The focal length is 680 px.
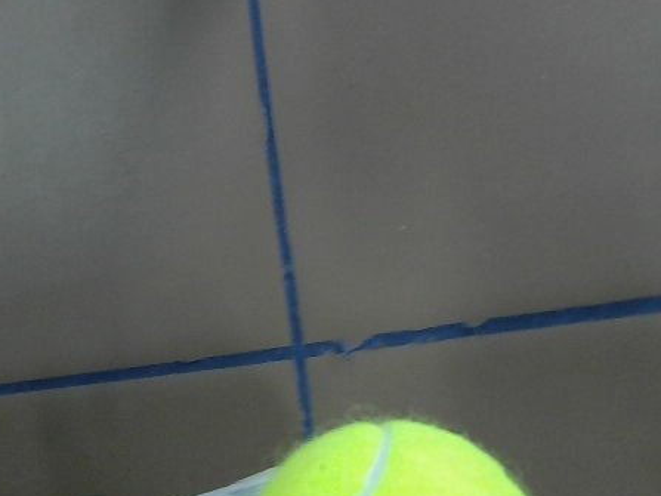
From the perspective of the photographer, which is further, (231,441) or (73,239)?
(73,239)

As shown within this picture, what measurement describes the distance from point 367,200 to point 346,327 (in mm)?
91

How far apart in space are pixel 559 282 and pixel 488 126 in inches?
4.38

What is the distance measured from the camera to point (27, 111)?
0.652m

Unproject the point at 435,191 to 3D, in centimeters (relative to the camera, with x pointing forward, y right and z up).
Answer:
(46.4, 7.1, 3.8)

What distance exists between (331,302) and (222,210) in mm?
121

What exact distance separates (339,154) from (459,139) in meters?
0.090

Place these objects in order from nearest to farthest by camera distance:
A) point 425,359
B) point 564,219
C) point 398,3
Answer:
point 564,219 → point 425,359 → point 398,3

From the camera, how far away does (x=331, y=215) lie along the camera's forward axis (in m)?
0.497

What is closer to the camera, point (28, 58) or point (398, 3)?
point (398, 3)

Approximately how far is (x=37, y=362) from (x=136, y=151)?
0.208 metres

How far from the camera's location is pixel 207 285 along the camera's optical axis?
1.772 ft

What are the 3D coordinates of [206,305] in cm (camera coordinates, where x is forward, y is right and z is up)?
(53.9, -9.7, -4.5)

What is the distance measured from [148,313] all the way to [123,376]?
2.24 inches

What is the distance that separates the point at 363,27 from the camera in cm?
49.9

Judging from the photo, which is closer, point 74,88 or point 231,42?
point 231,42

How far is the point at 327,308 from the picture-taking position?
49.2cm

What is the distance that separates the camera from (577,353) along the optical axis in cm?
41.6

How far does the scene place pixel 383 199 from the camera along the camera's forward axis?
0.480 meters

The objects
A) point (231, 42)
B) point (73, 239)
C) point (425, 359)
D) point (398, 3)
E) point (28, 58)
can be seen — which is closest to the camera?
point (425, 359)

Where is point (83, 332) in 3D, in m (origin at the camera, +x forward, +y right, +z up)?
(0.594, -0.212, -0.072)

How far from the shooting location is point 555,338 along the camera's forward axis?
0.422 m

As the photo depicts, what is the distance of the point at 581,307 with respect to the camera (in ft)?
1.366
